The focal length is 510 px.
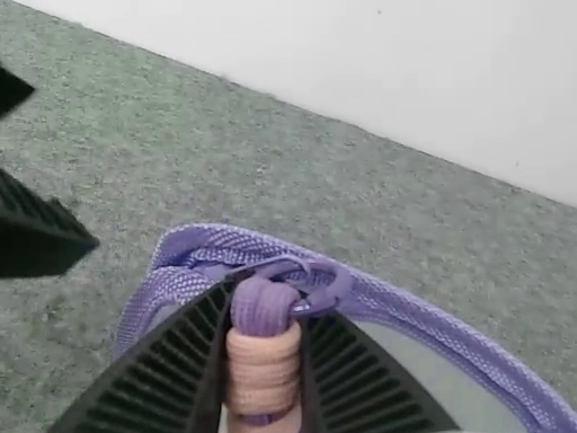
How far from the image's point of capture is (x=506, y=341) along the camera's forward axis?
1.290 ft

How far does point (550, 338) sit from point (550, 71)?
11.19 inches

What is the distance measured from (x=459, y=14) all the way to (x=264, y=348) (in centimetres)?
48.5

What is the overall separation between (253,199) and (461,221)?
201 millimetres

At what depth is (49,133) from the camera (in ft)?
1.28

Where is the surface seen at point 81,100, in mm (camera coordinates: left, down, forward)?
(171, -96, 423)

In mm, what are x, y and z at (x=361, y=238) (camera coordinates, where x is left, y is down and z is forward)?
(-60, 18, 418)

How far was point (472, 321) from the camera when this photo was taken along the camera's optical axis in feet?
1.30

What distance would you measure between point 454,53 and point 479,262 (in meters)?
0.23

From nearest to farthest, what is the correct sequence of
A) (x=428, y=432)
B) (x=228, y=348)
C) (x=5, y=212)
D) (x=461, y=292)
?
(x=428, y=432) < (x=228, y=348) < (x=5, y=212) < (x=461, y=292)

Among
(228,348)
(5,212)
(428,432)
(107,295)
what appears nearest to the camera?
(428,432)

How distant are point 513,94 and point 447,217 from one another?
18.5cm

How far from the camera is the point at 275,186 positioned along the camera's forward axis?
1.400ft

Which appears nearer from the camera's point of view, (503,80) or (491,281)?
(491,281)

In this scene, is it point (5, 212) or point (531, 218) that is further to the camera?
point (531, 218)

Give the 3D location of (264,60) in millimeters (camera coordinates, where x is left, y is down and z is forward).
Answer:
(26, -171, 550)

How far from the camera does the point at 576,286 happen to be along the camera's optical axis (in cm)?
46.1

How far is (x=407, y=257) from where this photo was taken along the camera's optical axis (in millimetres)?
420

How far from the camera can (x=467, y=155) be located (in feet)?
1.99

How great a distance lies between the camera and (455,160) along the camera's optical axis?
612 millimetres

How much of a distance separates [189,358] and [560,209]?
542 mm

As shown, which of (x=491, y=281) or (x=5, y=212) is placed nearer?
(x=5, y=212)

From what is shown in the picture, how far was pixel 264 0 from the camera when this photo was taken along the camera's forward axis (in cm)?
50.4
